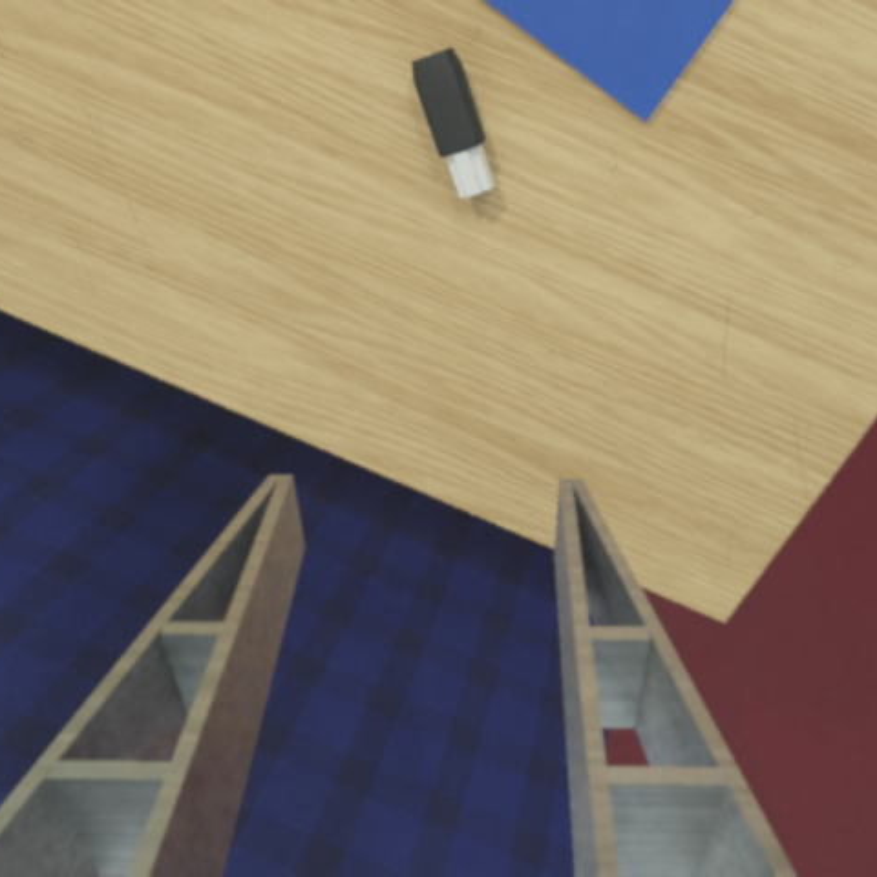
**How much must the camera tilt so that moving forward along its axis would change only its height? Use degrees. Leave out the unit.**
33

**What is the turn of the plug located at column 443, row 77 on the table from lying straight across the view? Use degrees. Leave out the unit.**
69

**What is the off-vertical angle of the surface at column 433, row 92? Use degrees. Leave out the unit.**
90

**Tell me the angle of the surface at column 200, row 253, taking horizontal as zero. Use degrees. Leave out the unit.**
0

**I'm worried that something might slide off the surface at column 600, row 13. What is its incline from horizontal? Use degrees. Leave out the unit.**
0

